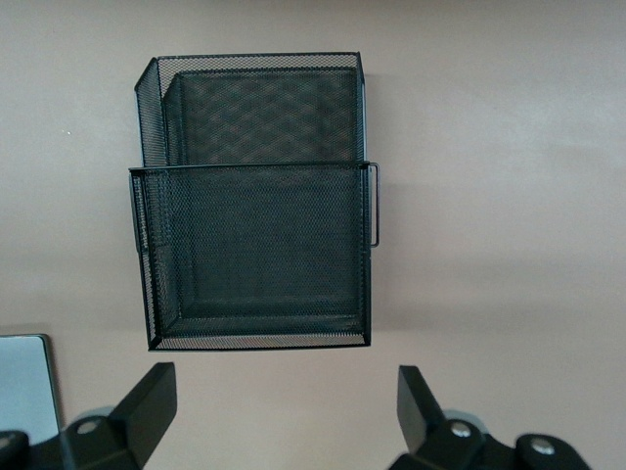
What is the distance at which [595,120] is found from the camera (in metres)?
0.524

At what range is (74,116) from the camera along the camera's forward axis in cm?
52.2

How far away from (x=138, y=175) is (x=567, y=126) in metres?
0.561

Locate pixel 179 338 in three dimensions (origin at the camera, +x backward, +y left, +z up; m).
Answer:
(-0.431, 0.156, -0.116)

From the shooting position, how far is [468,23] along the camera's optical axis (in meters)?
0.503

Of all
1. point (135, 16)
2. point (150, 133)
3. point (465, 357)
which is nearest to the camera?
point (150, 133)

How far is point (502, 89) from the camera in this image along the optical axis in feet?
1.696

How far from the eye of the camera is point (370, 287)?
423 millimetres

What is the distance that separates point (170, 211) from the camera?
44.0cm

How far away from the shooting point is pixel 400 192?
539 millimetres

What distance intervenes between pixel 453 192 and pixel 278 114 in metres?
0.270

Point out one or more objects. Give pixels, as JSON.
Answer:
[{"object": "black wire-mesh basket", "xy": [254, 196]}]

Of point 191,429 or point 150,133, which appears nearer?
point 150,133

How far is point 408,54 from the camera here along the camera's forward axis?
0.510m

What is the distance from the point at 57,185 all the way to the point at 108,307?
7.54 inches

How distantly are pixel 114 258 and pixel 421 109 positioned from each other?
0.488 m

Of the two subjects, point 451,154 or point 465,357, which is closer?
point 451,154

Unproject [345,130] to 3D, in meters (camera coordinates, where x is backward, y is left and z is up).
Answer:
(-0.523, -0.042, 0.146)
